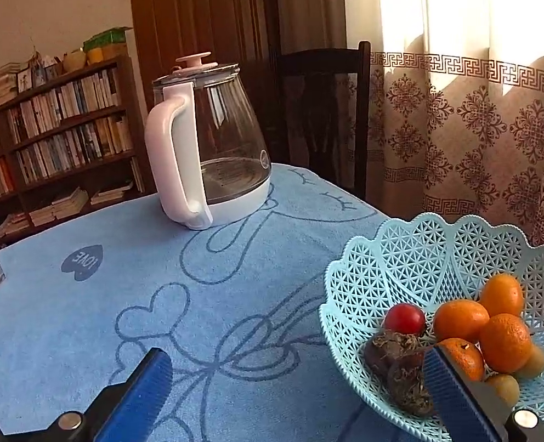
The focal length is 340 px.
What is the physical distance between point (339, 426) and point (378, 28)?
1.227 meters

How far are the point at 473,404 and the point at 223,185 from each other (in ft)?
1.175

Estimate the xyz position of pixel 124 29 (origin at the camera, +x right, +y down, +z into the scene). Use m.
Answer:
(-0.812, -1.055, 1.502)

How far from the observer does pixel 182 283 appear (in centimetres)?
31.3

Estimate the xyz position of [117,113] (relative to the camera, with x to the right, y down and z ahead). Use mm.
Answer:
(-836, -596, 1630)

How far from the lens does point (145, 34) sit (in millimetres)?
1613

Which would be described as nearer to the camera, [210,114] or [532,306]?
[532,306]

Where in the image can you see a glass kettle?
(213, 141)

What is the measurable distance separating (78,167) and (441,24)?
1.817m

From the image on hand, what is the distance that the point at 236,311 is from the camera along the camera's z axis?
274 mm

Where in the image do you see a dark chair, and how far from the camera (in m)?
[323,114], 1.219 m

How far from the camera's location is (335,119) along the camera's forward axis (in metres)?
1.217

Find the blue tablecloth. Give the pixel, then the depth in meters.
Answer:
(81, 361), 0.237 meters

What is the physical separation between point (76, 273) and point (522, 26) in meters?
0.880

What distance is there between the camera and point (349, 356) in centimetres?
18.7

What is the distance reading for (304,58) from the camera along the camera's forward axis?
45.62 inches

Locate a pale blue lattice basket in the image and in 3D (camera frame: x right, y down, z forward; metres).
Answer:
(416,251), at (0.123, 0.024, 0.270)

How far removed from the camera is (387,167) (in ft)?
3.613

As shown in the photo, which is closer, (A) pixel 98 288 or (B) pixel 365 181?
(A) pixel 98 288

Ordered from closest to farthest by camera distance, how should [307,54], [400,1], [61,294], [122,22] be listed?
[61,294], [400,1], [307,54], [122,22]

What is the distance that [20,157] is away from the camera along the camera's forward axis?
1570 millimetres
